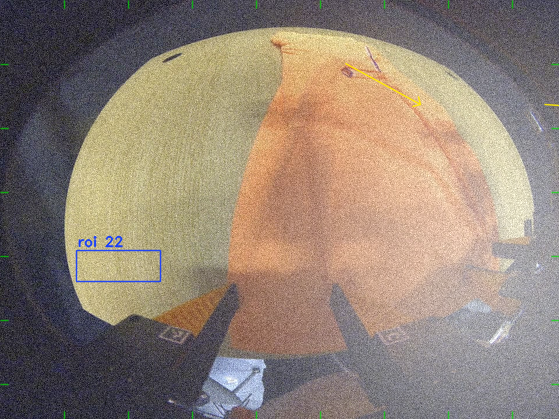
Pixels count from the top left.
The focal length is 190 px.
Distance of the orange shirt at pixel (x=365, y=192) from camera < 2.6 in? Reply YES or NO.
NO
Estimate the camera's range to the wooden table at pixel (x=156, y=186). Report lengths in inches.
6
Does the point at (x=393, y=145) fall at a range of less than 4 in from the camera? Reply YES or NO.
NO
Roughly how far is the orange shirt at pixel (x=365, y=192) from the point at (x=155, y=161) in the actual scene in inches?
9
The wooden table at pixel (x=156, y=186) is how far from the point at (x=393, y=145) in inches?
10
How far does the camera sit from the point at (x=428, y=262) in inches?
5
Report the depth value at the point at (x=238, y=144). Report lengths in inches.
7
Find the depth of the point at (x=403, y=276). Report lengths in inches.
5
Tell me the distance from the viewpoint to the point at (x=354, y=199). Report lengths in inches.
6
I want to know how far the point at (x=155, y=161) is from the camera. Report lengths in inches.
7
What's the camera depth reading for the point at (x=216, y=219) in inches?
6
